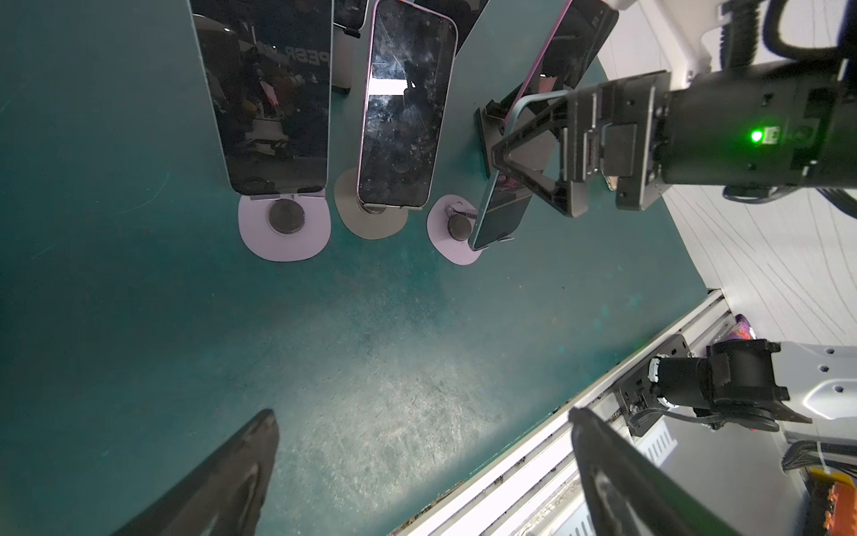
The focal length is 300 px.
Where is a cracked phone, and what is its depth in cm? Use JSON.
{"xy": [415, 36], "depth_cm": 23.4}
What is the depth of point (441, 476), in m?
0.30
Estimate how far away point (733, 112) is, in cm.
14.5
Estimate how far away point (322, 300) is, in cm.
29.4
